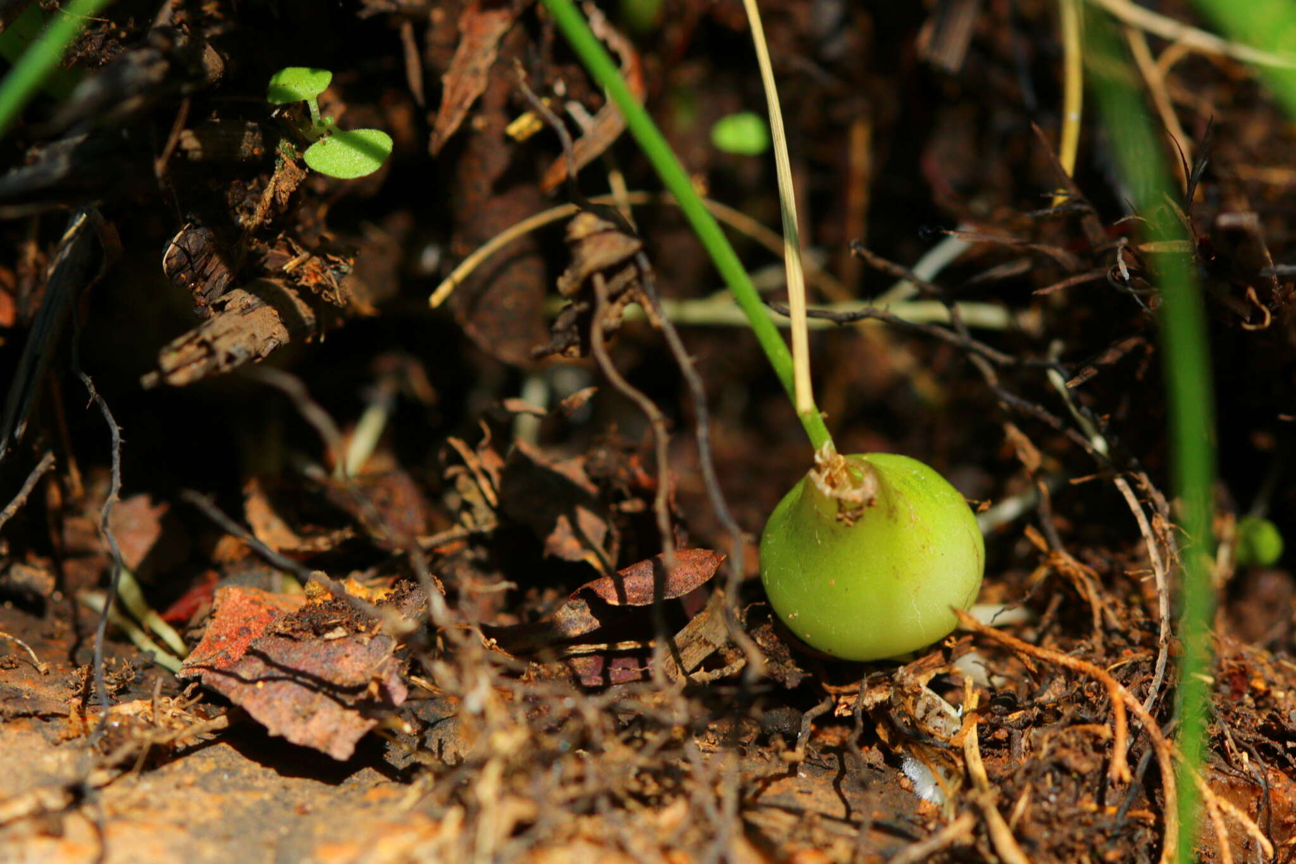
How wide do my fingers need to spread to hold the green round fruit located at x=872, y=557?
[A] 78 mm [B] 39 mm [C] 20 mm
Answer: [C]
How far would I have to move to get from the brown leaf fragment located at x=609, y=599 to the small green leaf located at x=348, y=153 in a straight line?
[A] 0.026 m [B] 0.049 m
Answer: [B]
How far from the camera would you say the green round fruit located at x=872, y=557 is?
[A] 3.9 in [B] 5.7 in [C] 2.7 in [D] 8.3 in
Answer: [A]
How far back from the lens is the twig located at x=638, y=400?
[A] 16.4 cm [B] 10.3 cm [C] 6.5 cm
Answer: [B]
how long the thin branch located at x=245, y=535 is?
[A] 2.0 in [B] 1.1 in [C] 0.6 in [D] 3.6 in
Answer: [C]
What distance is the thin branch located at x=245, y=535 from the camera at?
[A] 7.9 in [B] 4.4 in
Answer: [B]
